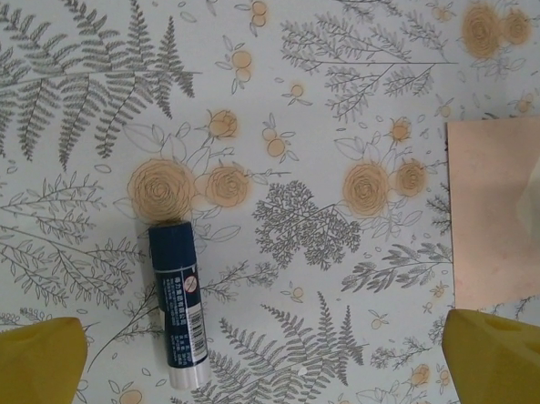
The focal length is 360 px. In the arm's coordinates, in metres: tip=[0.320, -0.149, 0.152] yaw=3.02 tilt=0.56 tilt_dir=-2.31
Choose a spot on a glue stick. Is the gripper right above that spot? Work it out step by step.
Glue stick: at (173, 253)
Where the gripper would land: (191, 262)
Offset right in the picture ≈ -0.010 m
Offset up in the picture ≈ 0.006 m
Picture right, in the arm's axes = (cos(yaw), sin(yaw)) = (cos(3.02), sin(3.02)) = (-0.993, 0.121)
Picture up, in the arm's axes = (-sin(yaw), cos(yaw)) = (-0.121, -0.993)
Move = offset right · picture right + offset up · picture up = -0.010 · (-0.993, 0.121) + 0.006 · (-0.121, -0.993) = (0.009, -0.007) m
Target = tip + move = (0.320, -0.149) + (0.009, -0.007) = (0.329, -0.156) m
Length of the move = √(0.009² + (-0.007)²) = 0.011 m
Lined up (within 0.02 m)? 0.011 < 0.02, so yes
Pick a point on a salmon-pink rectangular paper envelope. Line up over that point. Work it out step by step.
Salmon-pink rectangular paper envelope: at (494, 155)
Where the gripper would land: (191, 262)
Offset right in the picture ≈ 0.254 m
Offset up in the picture ≈ 0.069 m
Picture right, in the arm's axes = (cos(yaw), sin(yaw)) = (cos(3.02), sin(3.02)) = (-0.993, 0.121)
Picture up, in the arm's axes = (-sin(yaw), cos(yaw)) = (-0.121, -0.993)
Move = offset right · picture right + offset up · picture up = 0.254 · (-0.993, 0.121) + 0.069 · (-0.121, -0.993) = (-0.261, -0.038) m
Target = tip + move = (0.320, -0.149) + (-0.261, -0.038) = (0.059, -0.187) m
Length of the move = √((-0.261)² + (-0.038)²) = 0.264 m
Already lined up (within 0.02 m)? 0.264 ≥ 0.02, so no
